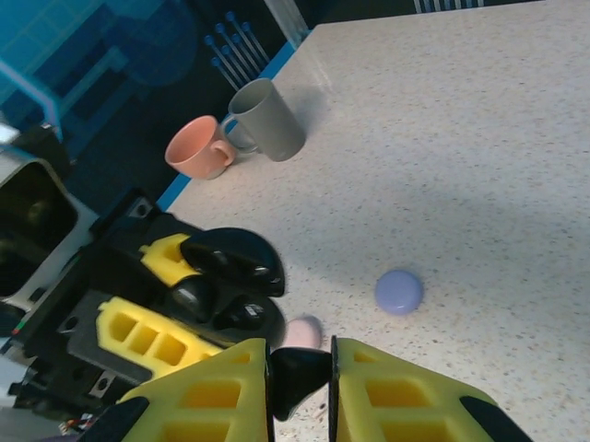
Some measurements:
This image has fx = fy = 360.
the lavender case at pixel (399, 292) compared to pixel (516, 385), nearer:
pixel (516, 385)
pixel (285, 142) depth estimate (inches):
23.0
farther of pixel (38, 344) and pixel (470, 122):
pixel (470, 122)
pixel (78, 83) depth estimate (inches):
24.5
